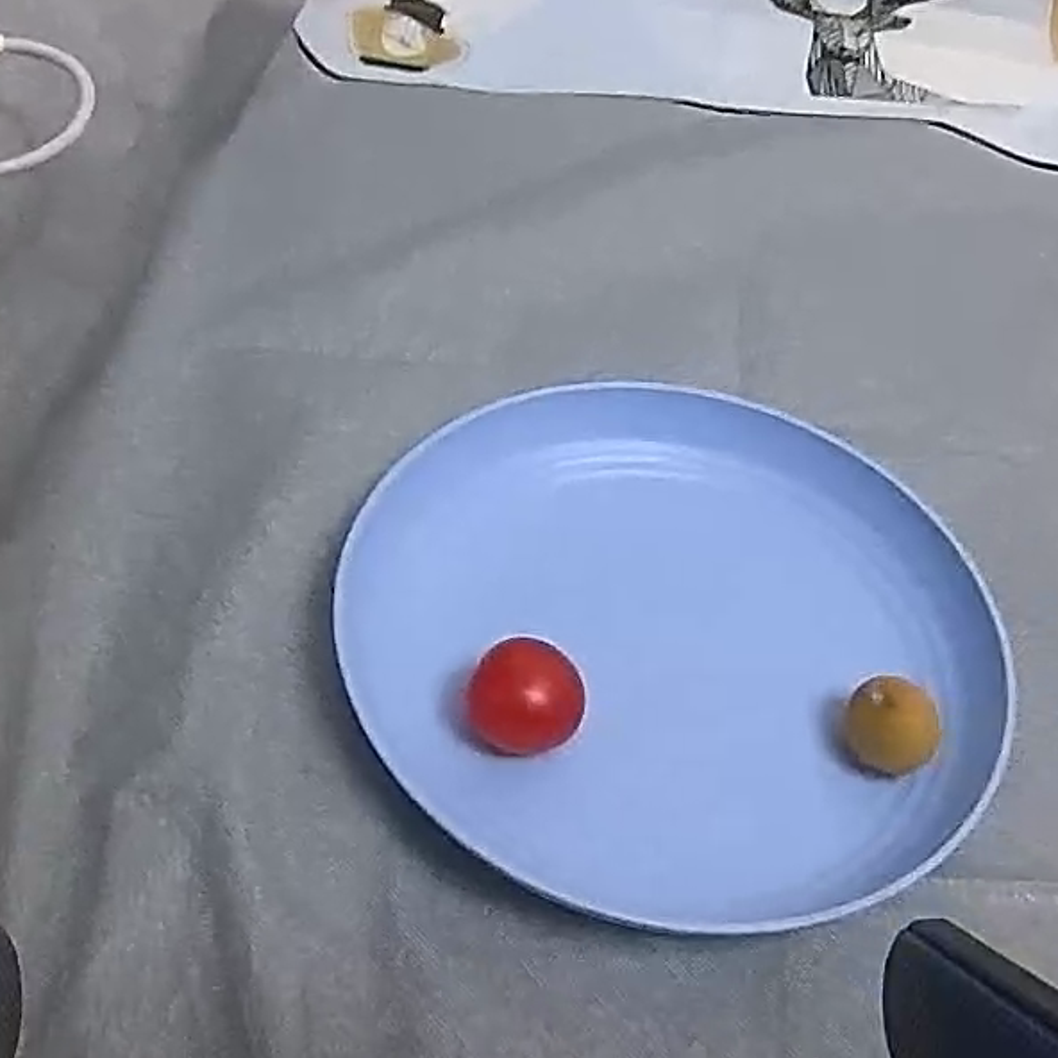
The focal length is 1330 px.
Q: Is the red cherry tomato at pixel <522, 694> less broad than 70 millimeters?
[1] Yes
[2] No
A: 1
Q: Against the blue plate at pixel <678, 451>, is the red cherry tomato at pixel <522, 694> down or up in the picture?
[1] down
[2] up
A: 1
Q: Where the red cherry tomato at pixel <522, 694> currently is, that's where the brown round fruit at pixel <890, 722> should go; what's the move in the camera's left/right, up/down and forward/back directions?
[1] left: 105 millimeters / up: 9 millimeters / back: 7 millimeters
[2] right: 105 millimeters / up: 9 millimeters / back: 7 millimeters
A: 1
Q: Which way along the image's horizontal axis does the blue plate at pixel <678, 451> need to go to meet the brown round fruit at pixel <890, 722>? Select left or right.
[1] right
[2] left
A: 1
